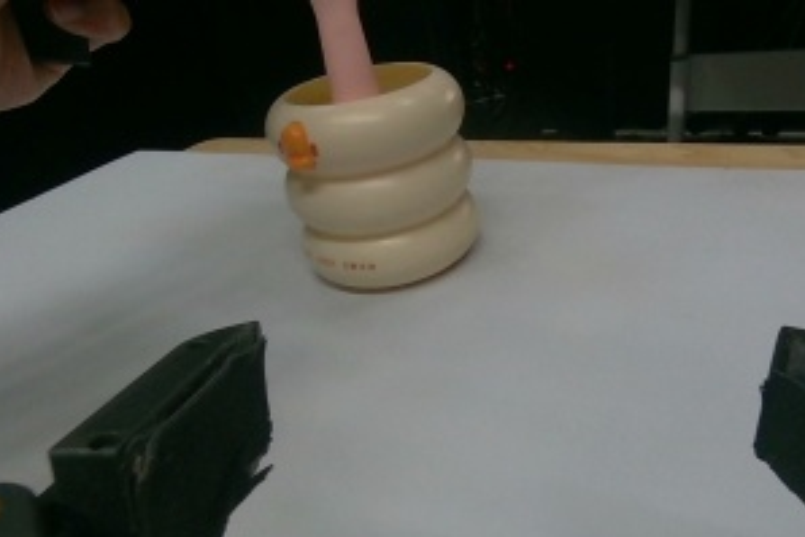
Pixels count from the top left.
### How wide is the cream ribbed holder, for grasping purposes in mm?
Probably around 94 millimeters.

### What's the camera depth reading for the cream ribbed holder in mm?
Close to 271 millimeters.

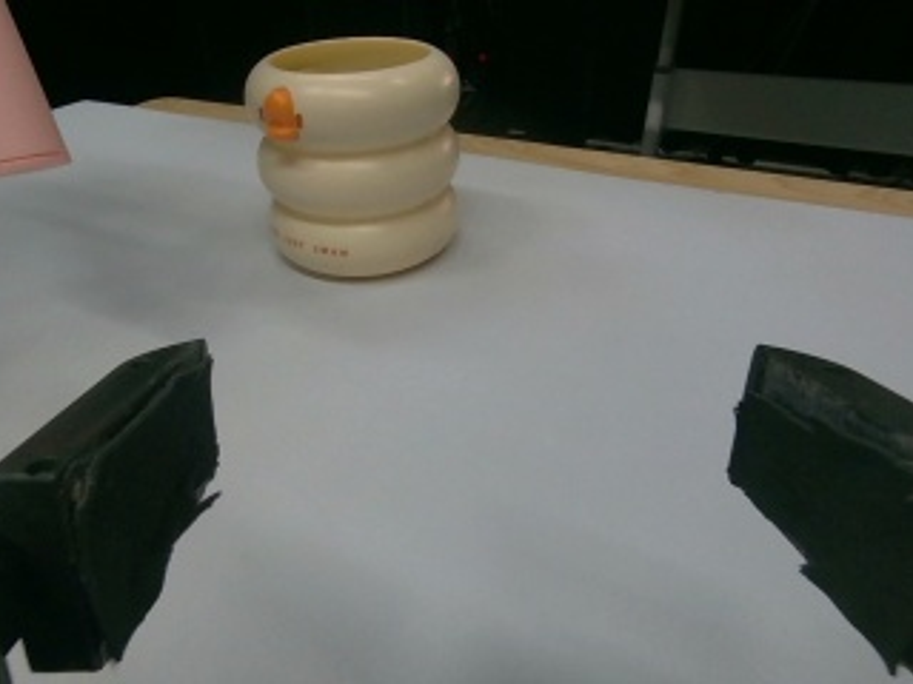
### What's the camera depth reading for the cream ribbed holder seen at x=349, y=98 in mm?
Close to 260 millimeters.

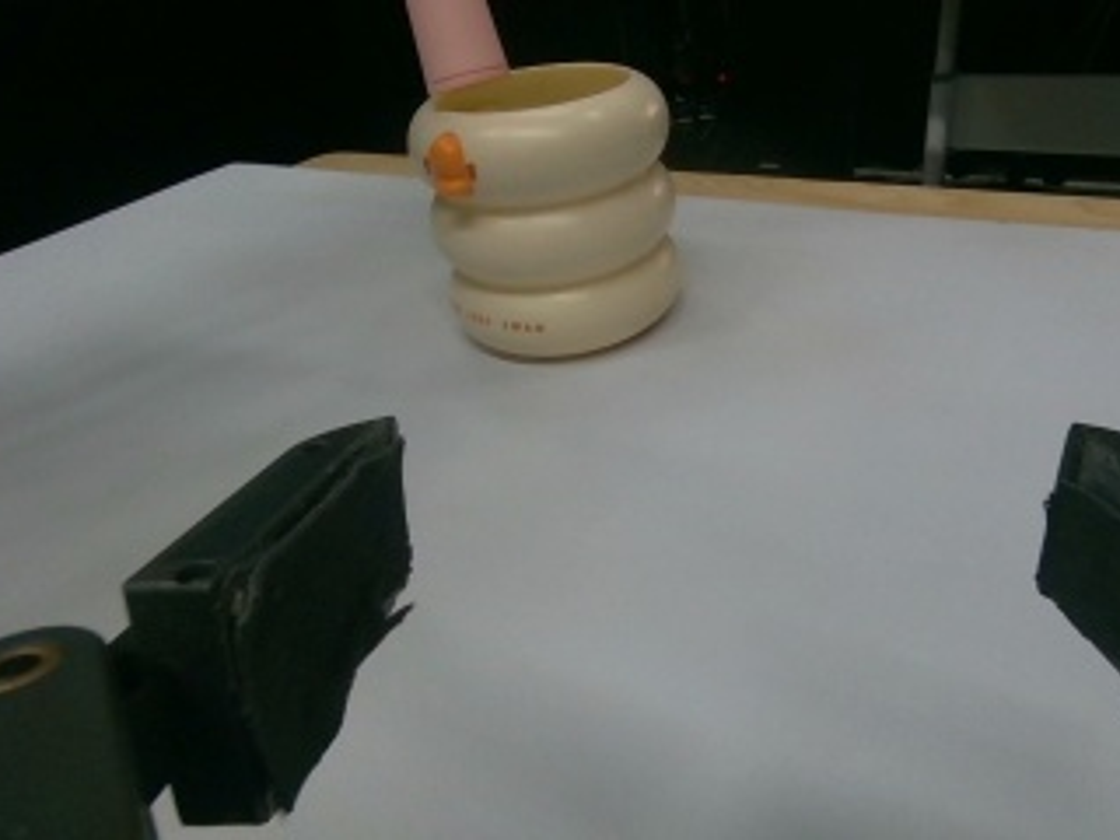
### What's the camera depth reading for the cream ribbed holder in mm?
Close to 263 millimeters.

